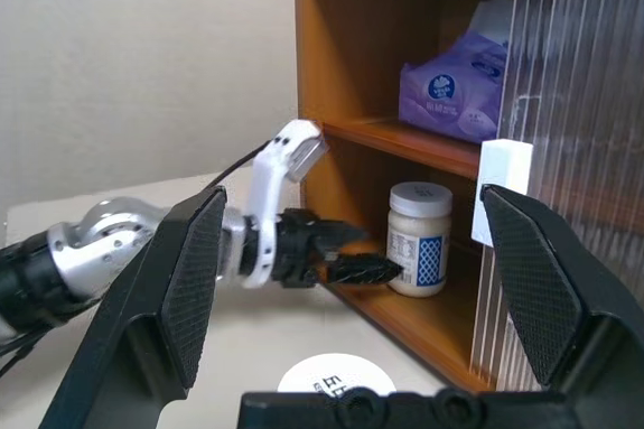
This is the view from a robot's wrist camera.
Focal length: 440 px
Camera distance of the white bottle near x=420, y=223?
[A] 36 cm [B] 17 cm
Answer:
[A] 36 cm
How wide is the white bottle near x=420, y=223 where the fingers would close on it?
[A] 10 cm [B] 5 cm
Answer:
[B] 5 cm
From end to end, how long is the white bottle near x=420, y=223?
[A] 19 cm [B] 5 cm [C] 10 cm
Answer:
[C] 10 cm
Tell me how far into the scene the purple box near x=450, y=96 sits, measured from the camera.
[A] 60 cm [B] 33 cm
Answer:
[B] 33 cm
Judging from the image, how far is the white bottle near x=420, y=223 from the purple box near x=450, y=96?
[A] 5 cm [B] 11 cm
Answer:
[B] 11 cm
